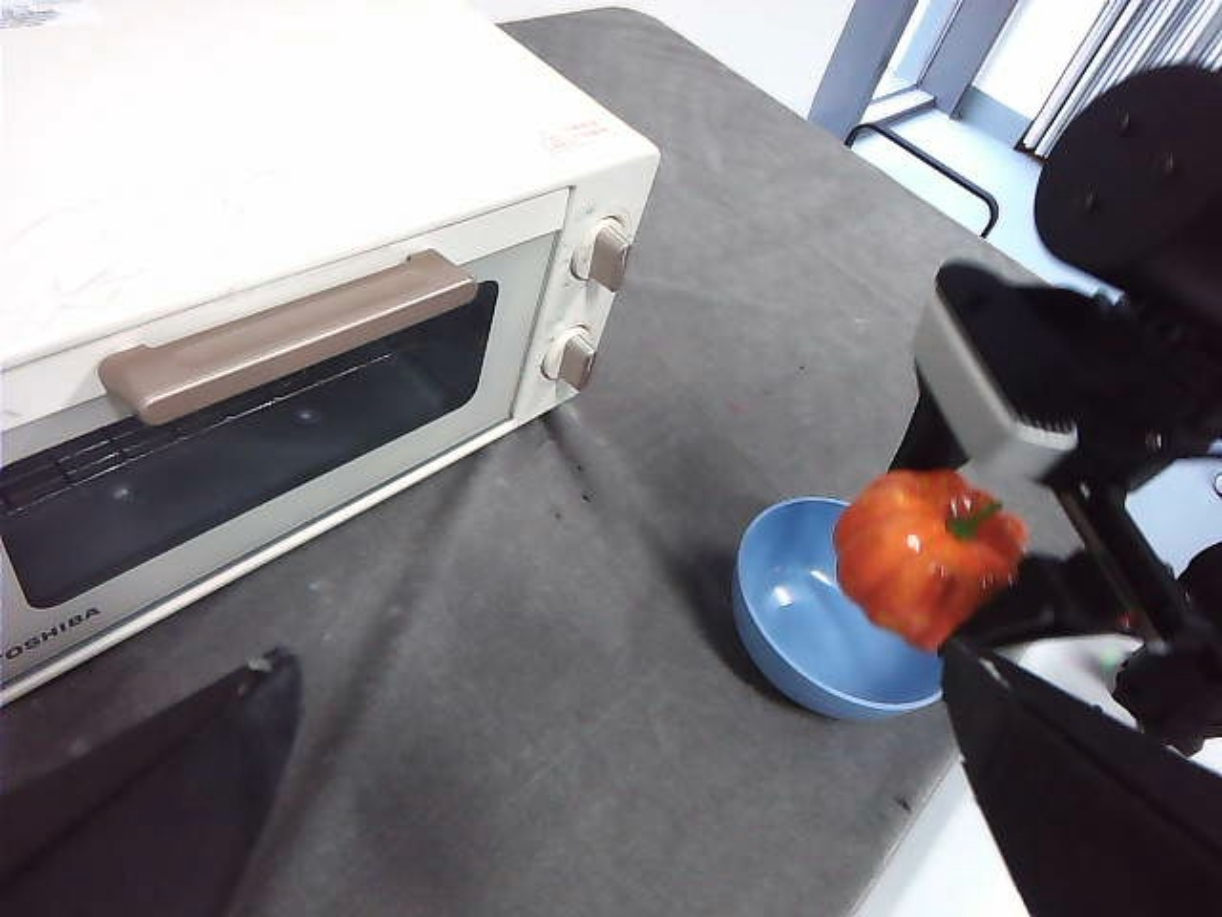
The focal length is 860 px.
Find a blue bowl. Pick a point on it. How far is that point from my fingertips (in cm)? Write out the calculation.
Where the fingertips would meet: at (632, 667), depth: about 12.3 cm
Blue bowl: at (804, 631), depth: about 52.1 cm
Forward = object depth - fingertip depth = 52.1 - 12.3 = 39.8 cm
Right of the fingertips: about 10.6 cm
Down from the fingertips: about 7.4 cm
Straight-line distance = sqrt(forward^2 + right^2 + down^2) = sqrt(39.8^2 + 10.6^2 + 7.4^2) = 41.8 cm
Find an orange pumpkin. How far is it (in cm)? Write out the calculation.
Pixel: (927, 543)
Edges: (865, 608), (983, 491)
Size in the image = sqrt((983 - 865)^2 + (608 - 491)^2) = 166 px
True size: about 5.9 cm
Depth = focal length * true size / size in the image = 860 * 5.9 / 166 = 30.6 cm
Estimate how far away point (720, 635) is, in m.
0.51
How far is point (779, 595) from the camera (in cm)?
52.9
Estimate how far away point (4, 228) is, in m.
0.28
